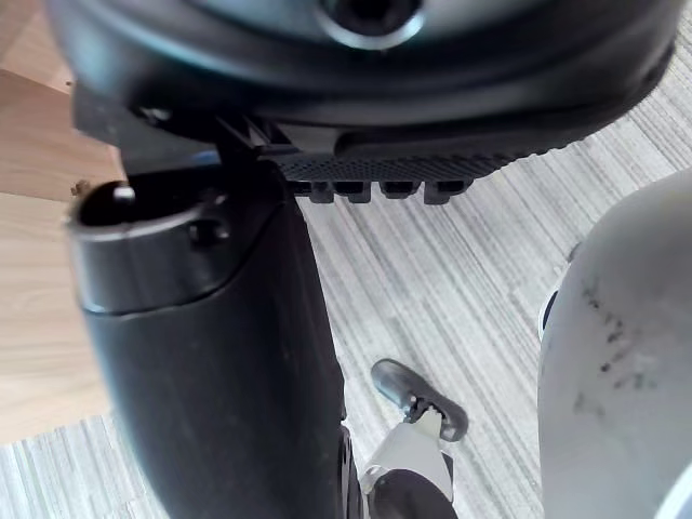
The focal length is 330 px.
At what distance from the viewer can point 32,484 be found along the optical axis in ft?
3.631

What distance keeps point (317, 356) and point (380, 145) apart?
4.2 centimetres

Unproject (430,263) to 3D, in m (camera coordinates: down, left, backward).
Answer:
(-0.007, -0.155, -0.647)

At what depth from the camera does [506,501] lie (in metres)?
0.577

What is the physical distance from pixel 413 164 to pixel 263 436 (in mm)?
63

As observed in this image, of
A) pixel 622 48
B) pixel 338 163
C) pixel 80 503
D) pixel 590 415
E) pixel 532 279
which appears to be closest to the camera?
pixel 622 48

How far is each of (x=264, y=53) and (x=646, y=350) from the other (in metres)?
0.129

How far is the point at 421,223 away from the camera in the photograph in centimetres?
65.9

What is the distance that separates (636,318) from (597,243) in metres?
0.030

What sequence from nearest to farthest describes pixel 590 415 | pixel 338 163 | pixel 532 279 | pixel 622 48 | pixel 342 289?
1. pixel 622 48
2. pixel 338 163
3. pixel 590 415
4. pixel 532 279
5. pixel 342 289

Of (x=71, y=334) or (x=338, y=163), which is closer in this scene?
(x=338, y=163)

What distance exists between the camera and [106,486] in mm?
961

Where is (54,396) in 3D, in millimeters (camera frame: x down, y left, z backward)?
(224, 517, -567)

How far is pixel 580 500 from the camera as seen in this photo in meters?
0.107

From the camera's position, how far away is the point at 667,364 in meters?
0.092

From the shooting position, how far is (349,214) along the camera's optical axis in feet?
2.363

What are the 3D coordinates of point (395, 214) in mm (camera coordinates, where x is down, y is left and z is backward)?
(-108, -90, -680)

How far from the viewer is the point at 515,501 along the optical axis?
57.1 centimetres

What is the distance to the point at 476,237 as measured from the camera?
2.021 ft

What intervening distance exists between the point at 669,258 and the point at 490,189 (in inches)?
21.59

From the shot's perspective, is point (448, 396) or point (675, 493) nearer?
point (675, 493)

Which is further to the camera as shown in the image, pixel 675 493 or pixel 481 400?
pixel 481 400

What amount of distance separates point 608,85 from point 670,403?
8.8cm
